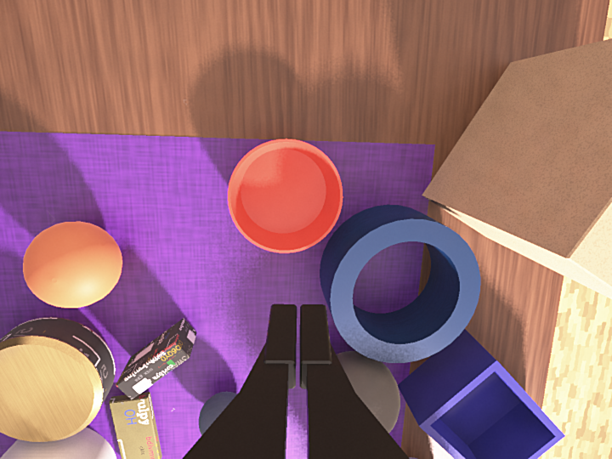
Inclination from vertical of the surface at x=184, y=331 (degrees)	0
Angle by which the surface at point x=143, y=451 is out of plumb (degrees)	90
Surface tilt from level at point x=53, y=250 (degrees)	37
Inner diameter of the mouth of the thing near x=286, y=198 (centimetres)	7.3
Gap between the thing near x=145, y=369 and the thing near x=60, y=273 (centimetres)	5.3
